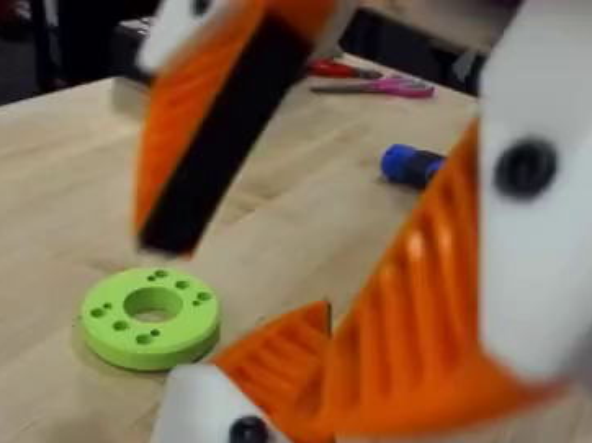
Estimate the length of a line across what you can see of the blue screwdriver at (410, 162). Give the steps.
Real span ~ 4.1 cm
Endpoints: (405, 185), (415, 147)
Apparent span = sqrt((415 - 405)**2 + (185 - 147)**2) = 39 px
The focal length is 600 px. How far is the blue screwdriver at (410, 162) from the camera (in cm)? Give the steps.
Distance = focal length * real span / apparent span = 600 * 4.1 / 39 = 63.1 cm
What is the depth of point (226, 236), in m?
0.512
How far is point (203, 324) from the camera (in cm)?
38.7
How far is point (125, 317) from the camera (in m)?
0.378
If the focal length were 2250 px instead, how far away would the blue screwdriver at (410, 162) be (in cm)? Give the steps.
Distance = focal length * real span / apparent span = 2250 * 4.1 / 39 = 236.5 cm
